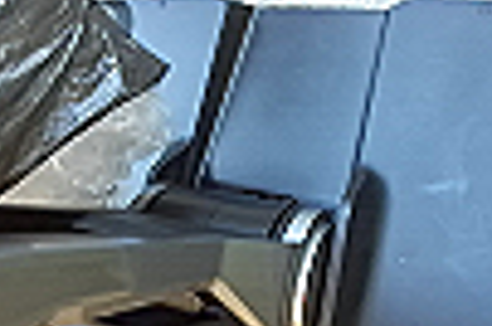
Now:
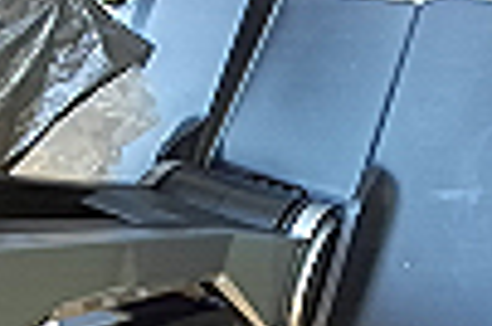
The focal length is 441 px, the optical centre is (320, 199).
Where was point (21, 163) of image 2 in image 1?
[32, 190]
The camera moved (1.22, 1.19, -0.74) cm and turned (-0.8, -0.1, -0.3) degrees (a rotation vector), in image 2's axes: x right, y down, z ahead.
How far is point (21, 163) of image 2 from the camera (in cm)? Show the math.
Same point in image 1: (32, 190)
Lens distortion: small
With the camera's turn undone = (32, 190) rotated by (0.8, 0.1, 0.3) degrees = (33, 182)
Parallax in y = 182 - 163 = 19 px
Pixels from centre = 182 - 199 = -17 px
Depth = (focal length * move down - pixels from centre * move ahead) / parallax = (441 * 1.19 - (-17) * (-0.74)) / 19 = (524.79 - 12.58) / 19 = 512.21 / 19 = 27.0 cm
